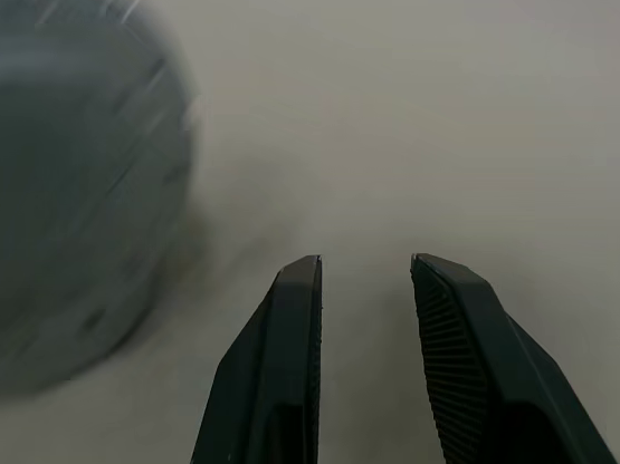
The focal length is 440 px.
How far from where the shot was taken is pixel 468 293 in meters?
0.073

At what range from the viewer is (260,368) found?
64 mm

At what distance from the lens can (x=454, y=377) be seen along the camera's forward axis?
0.072 meters

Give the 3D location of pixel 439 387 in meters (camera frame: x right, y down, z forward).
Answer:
(0.023, 0.028, 0.079)

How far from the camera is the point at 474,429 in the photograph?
0.210 ft

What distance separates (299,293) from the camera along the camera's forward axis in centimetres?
7.4

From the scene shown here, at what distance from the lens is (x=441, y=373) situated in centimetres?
7.7

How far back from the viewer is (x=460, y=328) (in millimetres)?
69

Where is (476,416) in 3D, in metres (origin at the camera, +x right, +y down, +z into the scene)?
(0.024, 0.026, 0.063)

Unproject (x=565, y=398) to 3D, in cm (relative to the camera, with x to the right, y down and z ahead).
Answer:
(3.5, 2.3, 5.9)

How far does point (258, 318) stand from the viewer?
0.071 m

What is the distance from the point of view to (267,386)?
6.2cm
